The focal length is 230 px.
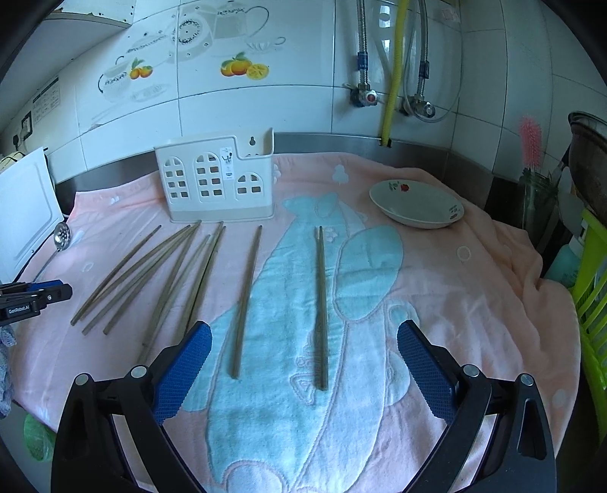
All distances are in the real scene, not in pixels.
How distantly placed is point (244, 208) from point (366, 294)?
230mm

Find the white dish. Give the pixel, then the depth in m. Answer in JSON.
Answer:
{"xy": [416, 205], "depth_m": 0.408}

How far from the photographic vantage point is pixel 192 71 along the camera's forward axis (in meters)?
0.326

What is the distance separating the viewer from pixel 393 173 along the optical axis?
457 mm

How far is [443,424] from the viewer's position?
0.427ft

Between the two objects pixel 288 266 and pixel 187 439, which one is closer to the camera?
pixel 187 439

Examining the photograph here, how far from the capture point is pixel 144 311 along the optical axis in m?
0.219

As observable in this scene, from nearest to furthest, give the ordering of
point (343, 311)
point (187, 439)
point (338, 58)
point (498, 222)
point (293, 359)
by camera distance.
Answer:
point (187, 439) → point (293, 359) → point (343, 311) → point (498, 222) → point (338, 58)

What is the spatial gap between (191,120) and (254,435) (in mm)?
542

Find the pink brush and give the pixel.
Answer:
(530, 142)

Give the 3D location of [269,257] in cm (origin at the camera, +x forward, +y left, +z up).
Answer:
(29.9, 4.3, 0.1)

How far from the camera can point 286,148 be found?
1.453ft

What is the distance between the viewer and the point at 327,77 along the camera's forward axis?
37.1cm

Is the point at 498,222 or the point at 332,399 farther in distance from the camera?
the point at 498,222

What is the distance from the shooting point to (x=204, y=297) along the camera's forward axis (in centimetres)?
24.1

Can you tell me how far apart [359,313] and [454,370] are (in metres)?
0.168

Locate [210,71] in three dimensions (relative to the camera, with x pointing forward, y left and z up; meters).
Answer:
(0.335, 0.189, 0.380)

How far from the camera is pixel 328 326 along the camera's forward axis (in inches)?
8.62

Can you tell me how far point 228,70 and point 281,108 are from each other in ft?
0.476
